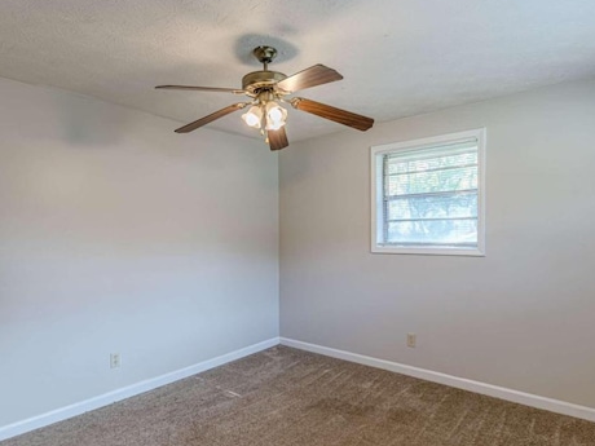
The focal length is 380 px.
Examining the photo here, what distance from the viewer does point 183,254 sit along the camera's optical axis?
3550 millimetres

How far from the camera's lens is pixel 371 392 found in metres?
3.12

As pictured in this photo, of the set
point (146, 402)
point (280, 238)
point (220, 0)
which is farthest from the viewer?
point (280, 238)

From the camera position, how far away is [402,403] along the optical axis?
114 inches

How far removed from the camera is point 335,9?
1831mm

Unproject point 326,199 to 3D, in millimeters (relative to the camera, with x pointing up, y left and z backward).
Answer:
(243, -311, -4095)

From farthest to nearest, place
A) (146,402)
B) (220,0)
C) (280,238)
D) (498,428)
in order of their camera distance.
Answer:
(280,238) > (146,402) > (498,428) > (220,0)

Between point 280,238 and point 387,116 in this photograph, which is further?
point 280,238

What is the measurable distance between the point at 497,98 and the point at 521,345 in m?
1.91

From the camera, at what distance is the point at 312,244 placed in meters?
4.22

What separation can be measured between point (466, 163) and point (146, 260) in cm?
284

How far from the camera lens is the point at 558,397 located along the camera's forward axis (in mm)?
2728

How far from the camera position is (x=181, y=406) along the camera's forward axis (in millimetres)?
2910

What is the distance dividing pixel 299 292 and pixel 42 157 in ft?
8.95

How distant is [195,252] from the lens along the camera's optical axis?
3.66m

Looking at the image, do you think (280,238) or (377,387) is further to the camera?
(280,238)

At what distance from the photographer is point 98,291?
9.75 ft

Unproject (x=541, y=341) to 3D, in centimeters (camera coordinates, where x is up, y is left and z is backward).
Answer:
(-89, -181, -281)

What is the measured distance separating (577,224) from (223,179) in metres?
3.03

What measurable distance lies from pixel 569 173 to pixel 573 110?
0.44 m

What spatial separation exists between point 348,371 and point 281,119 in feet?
8.38

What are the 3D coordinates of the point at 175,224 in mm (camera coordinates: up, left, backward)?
(-15, 1107, -3494)
